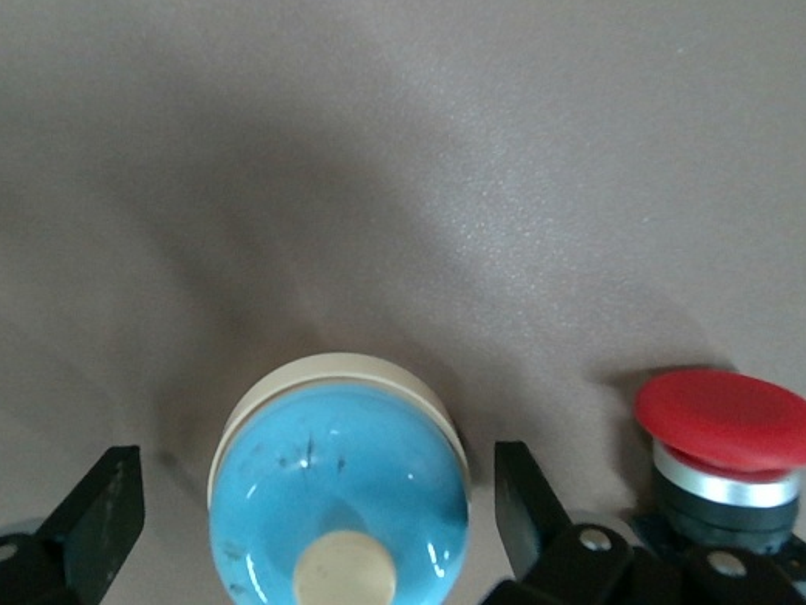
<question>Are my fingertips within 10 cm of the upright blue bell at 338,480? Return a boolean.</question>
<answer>true</answer>
